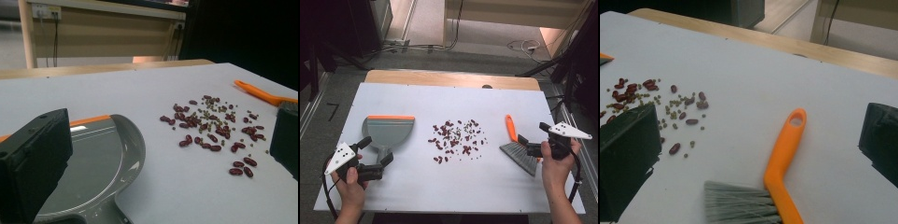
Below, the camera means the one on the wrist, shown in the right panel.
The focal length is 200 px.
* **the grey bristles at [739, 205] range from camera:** 18.9 cm
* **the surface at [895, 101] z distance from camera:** 29.2 cm
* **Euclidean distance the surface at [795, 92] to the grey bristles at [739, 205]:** 18.4 cm
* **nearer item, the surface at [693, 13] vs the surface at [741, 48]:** The surface at [741, 48]
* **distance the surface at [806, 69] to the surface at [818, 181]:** 20.4 cm
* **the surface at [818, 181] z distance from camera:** 21.0 cm
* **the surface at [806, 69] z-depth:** 35.1 cm
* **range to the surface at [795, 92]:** 30.8 cm
